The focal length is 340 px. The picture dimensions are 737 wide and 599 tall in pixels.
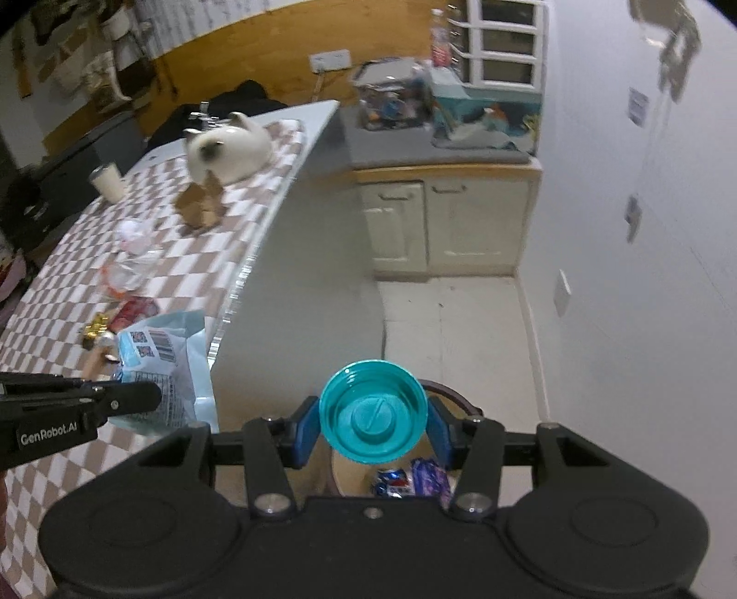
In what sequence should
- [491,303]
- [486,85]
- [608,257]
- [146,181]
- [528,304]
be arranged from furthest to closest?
1. [491,303]
2. [528,304]
3. [486,85]
4. [146,181]
5. [608,257]

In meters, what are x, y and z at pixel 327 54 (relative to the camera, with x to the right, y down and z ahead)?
(-0.205, -1.121, 1.121)

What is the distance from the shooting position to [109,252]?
1.674ft

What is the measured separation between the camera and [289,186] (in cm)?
51.1

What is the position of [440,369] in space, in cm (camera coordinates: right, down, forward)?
(21.3, 16.6, 112.3)

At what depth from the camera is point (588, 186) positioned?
601 mm

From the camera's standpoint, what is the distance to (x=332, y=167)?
2.366 ft

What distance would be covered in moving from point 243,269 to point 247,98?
119.3 cm

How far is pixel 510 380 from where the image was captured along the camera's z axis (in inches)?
41.65

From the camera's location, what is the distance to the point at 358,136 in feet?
3.522

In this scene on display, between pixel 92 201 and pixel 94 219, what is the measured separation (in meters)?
1.113

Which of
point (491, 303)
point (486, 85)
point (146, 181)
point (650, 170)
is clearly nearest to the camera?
point (650, 170)

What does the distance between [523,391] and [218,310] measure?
970 millimetres

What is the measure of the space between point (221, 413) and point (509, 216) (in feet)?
3.485

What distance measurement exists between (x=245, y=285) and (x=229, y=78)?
4.720ft

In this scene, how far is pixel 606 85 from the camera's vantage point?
41.8 centimetres

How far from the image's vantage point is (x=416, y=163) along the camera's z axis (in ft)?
3.102

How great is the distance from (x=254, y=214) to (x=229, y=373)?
22.9 cm

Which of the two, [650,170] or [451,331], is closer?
[650,170]

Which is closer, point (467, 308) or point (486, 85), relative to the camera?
point (486, 85)

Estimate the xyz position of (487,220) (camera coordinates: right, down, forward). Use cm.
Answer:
(38.0, -34.1, 109.7)

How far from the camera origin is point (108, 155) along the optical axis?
45.54 inches

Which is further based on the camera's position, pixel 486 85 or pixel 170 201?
pixel 486 85
